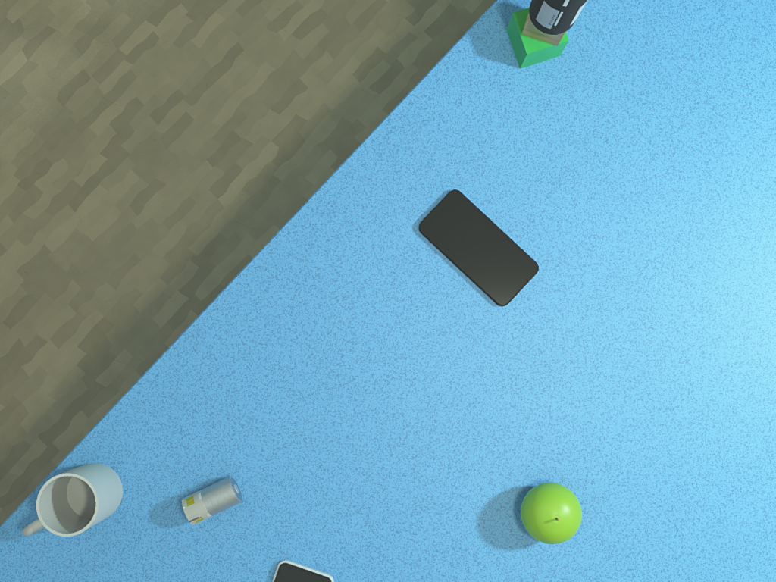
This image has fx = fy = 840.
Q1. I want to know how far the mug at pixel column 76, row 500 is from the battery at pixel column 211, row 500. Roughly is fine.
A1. About 0.17 metres apart.

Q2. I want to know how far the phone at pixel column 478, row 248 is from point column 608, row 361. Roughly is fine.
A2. About 0.21 metres apart.

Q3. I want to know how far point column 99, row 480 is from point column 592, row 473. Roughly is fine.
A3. About 0.56 metres apart.

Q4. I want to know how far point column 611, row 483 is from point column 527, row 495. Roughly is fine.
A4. About 0.11 metres apart.

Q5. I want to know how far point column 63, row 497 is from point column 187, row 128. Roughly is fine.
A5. About 0.91 metres apart.

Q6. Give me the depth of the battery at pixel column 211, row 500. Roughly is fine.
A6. About 0.96 metres.

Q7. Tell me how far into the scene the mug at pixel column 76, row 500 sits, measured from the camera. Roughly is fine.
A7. It's 0.99 metres away.

